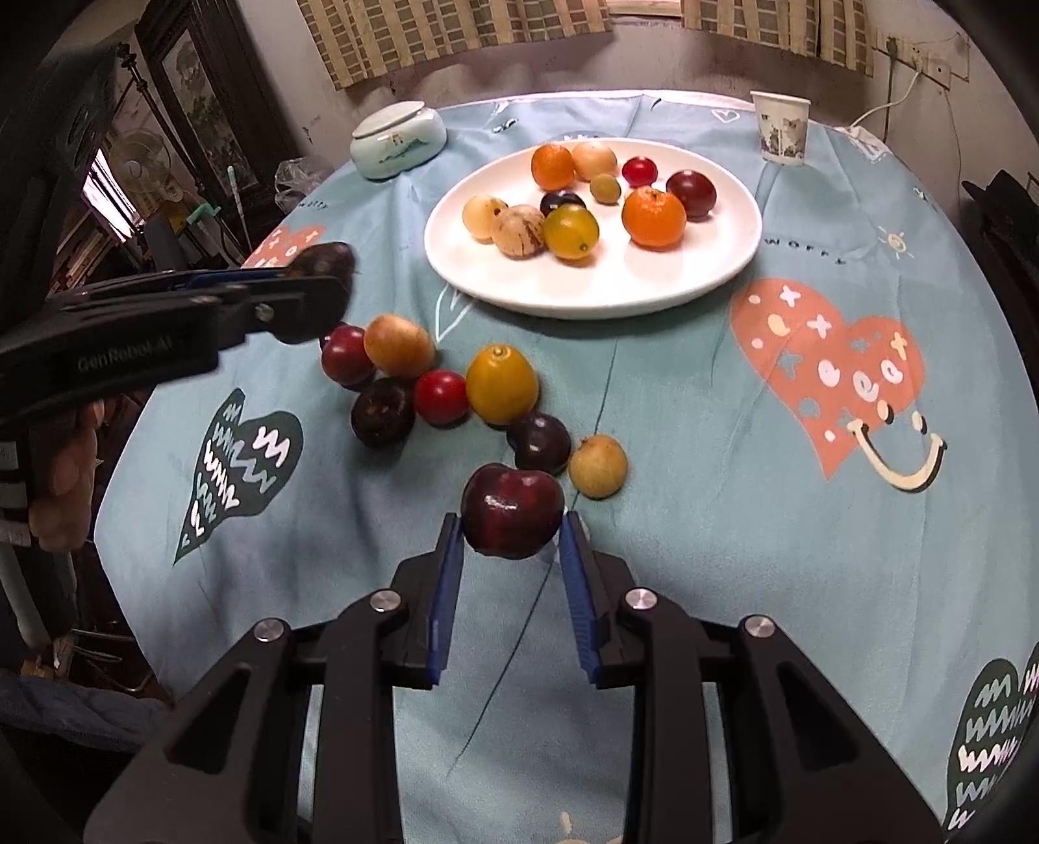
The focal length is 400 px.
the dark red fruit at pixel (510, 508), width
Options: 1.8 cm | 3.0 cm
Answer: 3.0 cm
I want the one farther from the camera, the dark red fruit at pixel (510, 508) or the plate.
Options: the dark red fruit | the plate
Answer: the plate
